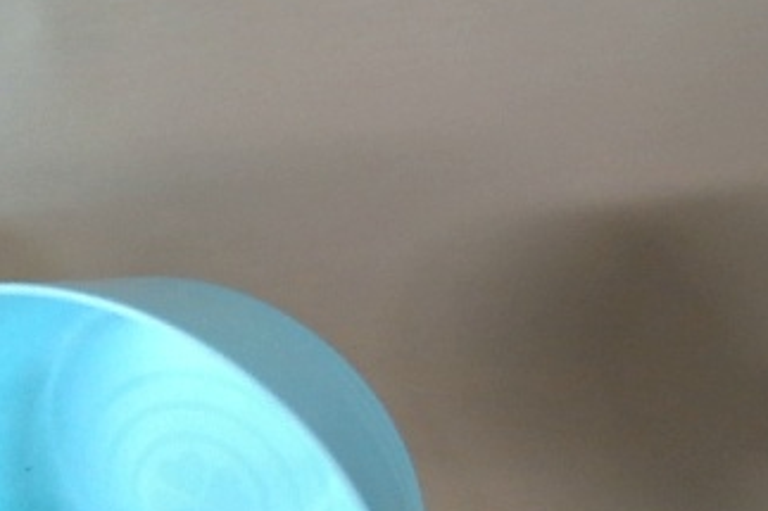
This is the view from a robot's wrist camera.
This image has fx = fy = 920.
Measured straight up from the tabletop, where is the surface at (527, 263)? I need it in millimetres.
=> 0 millimetres
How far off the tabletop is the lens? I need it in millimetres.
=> 259 millimetres
